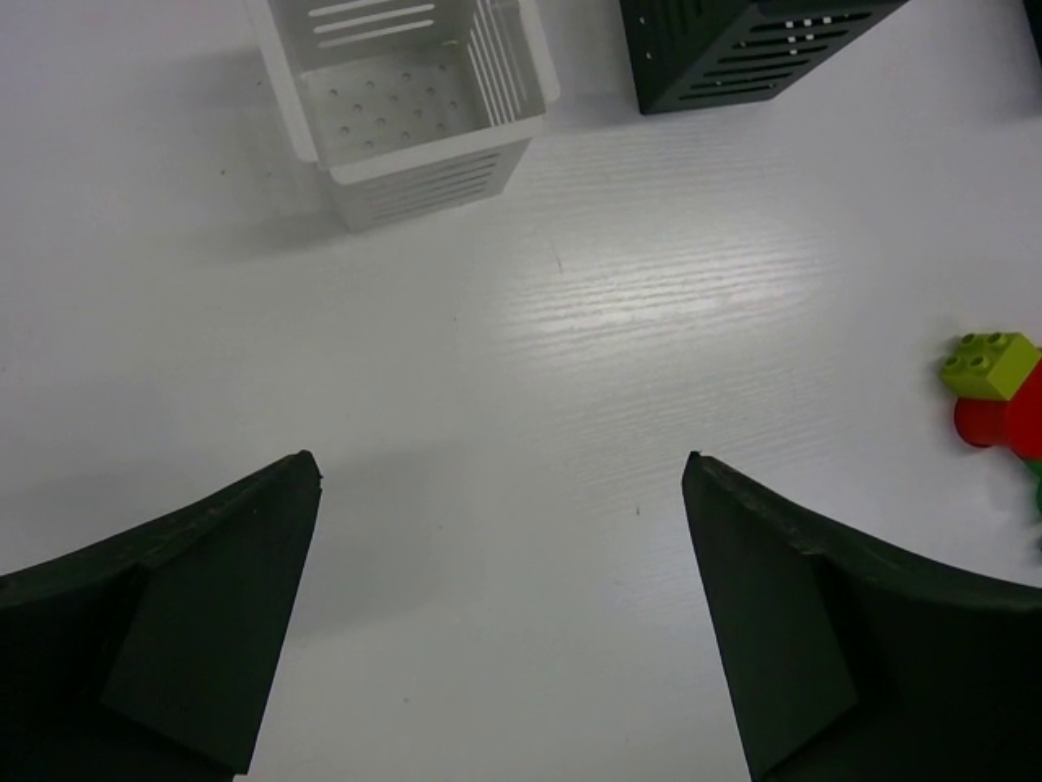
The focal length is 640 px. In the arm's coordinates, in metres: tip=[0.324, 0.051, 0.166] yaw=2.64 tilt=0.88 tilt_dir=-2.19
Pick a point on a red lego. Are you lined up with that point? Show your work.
Red lego: pixel (1011, 424)
Spot straight below the gripper: (463, 431)
Gap right in the picture ~ 0.286 m
Gap up in the picture ~ -0.001 m
Picture right, in the arm's axes = (cos(yaw), sin(yaw)) = (cos(2.64), sin(2.64)) = (-0.877, 0.481)
Picture up, in the arm's axes = (-sin(yaw), cos(yaw)) = (-0.481, -0.877)
Move = gap right * picture right + gap up * picture up = 0.286 * (-0.877, 0.481) + (-0.001) * (-0.481, -0.877) = (-0.250, 0.138) m
Target = tip + move = (0.324, 0.051) + (-0.250, 0.138) = (0.074, 0.189) m
Length of the move = sqrt((-0.250)**2 + 0.138**2) = 0.286 m
Lined up (within 0.02 m)? 0.286 >= 0.02, so no
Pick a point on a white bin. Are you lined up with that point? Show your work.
White bin: pixel (417, 98)
Spot straight below the gripper: (463, 431)
Gap right in the picture ~ -0.021 m
Gap up in the picture ~ 0.154 m
Picture right, in the arm's axes = (cos(yaw), sin(yaw)) = (cos(2.64), sin(2.64)) = (-0.877, 0.481)
Picture up, in the arm's axes = (-sin(yaw), cos(yaw)) = (-0.481, -0.877)
Move = gap right * picture right + gap up * picture up = -0.021 * (-0.877, 0.481) + 0.154 * (-0.481, -0.877) = (-0.056, -0.145) m
Target = tip + move = (0.324, 0.051) + (-0.056, -0.145) = (0.268, -0.094) m
Length of the move = sqrt((-0.056)**2 + (-0.145)**2) = 0.155 m
Lined up (within 0.02 m)? 0.155 >= 0.02, so no
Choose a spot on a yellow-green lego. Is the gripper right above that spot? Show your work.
Yellow-green lego: pixel (989, 365)
Spot straight below the gripper: (463, 431)
Gap right in the picture ~ 0.272 m
Gap up in the picture ~ 0.030 m
Picture right, in the arm's axes = (cos(yaw), sin(yaw)) = (cos(2.64), sin(2.64)) = (-0.877, 0.481)
Picture up, in the arm's axes = (-sin(yaw), cos(yaw)) = (-0.481, -0.877)
Move = gap right * picture right + gap up * picture up = 0.272 * (-0.877, 0.481) + 0.030 * (-0.481, -0.877) = (-0.253, 0.105) m
Target = tip + move = (0.324, 0.051) + (-0.253, 0.105) = (0.071, 0.156) m
Length of the move = sqrt((-0.253)**2 + 0.105**2) = 0.274 m
Lined up (within 0.02 m)? 0.274 >= 0.02, so no
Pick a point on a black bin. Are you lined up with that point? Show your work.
Black bin: pixel (700, 52)
Spot straight below the gripper: (463, 431)
Gap right in the picture ~ 0.090 m
Gap up in the picture ~ 0.151 m
Picture right, in the arm's axes = (cos(yaw), sin(yaw)) = (cos(2.64), sin(2.64)) = (-0.877, 0.481)
Picture up, in the arm's axes = (-sin(yaw), cos(yaw)) = (-0.481, -0.877)
Move = gap right * picture right + gap up * picture up = 0.090 * (-0.877, 0.481) + 0.151 * (-0.481, -0.877) = (-0.152, -0.089) m
Target = tip + move = (0.324, 0.051) + (-0.152, -0.089) = (0.172, -0.038) m
Length of the move = sqrt((-0.152)**2 + (-0.089)**2) = 0.176 m
Lined up (within 0.02 m)? 0.176 >= 0.02, so no
